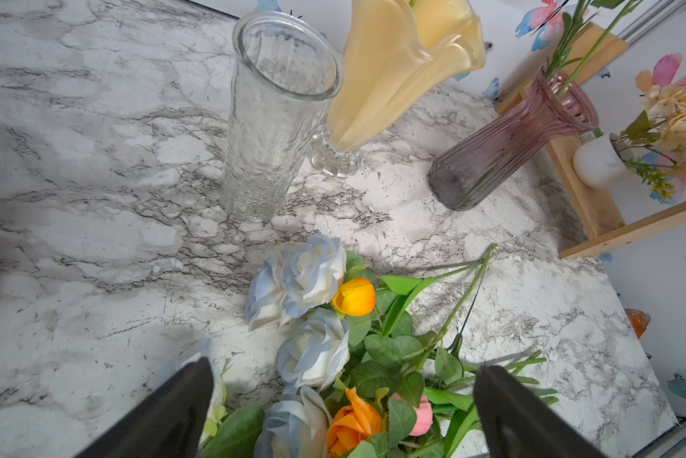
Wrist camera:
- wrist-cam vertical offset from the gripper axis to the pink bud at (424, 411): 0.162 meters down
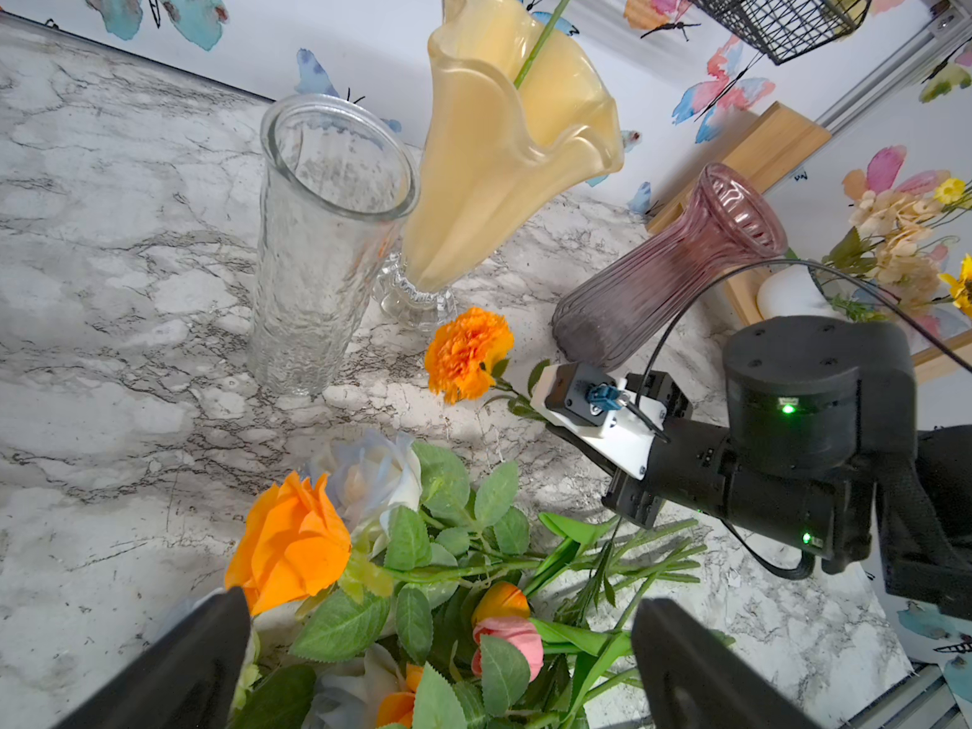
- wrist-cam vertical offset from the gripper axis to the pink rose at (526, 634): 0.140 meters down
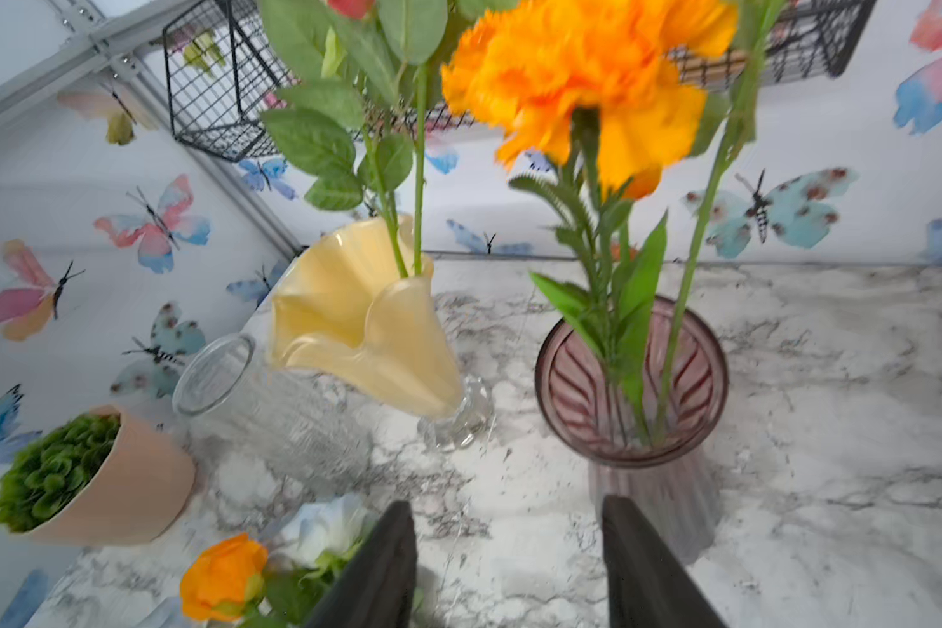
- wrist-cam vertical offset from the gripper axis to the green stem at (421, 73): 0.080 meters up
